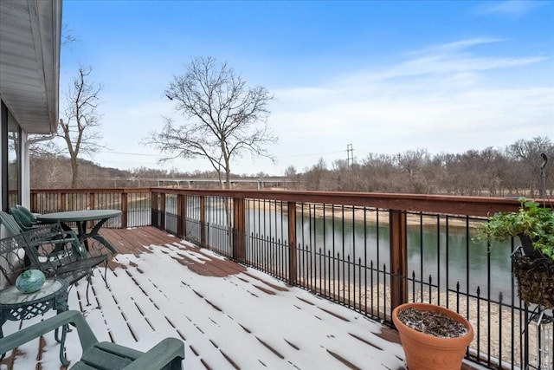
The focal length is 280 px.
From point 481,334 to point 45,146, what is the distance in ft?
53.9

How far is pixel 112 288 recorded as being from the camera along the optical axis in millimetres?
3037

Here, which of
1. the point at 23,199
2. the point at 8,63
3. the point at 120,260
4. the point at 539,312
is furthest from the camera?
the point at 23,199

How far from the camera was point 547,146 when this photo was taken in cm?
1097

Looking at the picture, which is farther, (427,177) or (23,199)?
(427,177)

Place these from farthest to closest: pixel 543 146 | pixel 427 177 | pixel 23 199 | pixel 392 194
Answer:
pixel 427 177 > pixel 543 146 > pixel 23 199 > pixel 392 194

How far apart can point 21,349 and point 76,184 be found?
44.3 ft

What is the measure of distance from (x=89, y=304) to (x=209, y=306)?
3.70 ft

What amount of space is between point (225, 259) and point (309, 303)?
1846 millimetres

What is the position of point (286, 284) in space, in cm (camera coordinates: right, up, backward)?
(10, -110, -315)

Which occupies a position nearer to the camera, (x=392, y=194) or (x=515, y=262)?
(x=515, y=262)

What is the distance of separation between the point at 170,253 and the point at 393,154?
26.2m

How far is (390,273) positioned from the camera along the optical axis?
2215mm

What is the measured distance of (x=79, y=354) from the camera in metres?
1.84

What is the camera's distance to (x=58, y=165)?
48.6ft

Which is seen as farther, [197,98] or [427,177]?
[427,177]

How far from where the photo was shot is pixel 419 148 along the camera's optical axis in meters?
26.8

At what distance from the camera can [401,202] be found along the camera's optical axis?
6.88ft

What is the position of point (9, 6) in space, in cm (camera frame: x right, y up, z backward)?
(-168, 112, -179)

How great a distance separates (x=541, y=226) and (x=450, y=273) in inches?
285

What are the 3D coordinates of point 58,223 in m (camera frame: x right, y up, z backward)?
(-2.20, -0.39, -2.87)

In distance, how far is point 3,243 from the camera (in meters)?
2.30

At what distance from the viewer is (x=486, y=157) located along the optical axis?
21047 mm
